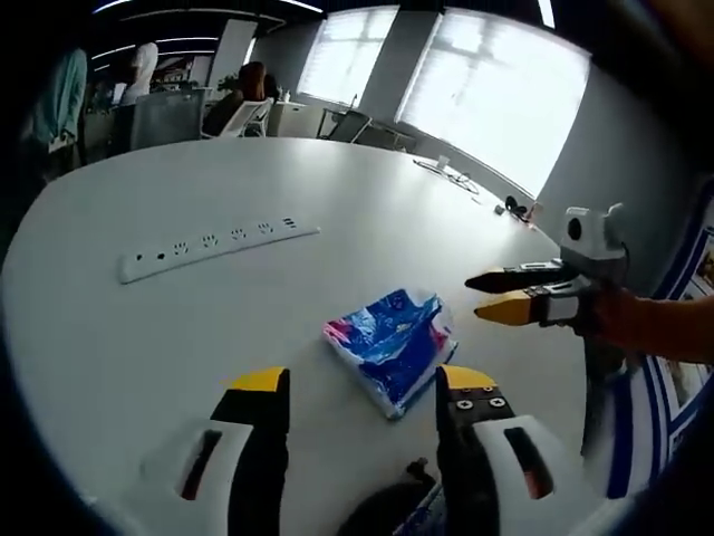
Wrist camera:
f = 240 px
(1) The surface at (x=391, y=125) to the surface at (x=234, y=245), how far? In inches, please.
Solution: About 105.5 in
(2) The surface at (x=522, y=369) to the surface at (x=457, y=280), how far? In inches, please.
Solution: About 7.4 in
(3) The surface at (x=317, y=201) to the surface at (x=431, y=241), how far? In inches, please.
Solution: About 9.3 in
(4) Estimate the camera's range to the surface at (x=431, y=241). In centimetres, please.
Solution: About 45.8 cm
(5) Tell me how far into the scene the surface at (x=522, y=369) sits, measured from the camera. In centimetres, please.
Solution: About 26.4 cm
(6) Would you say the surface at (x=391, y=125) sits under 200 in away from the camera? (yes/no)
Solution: Yes
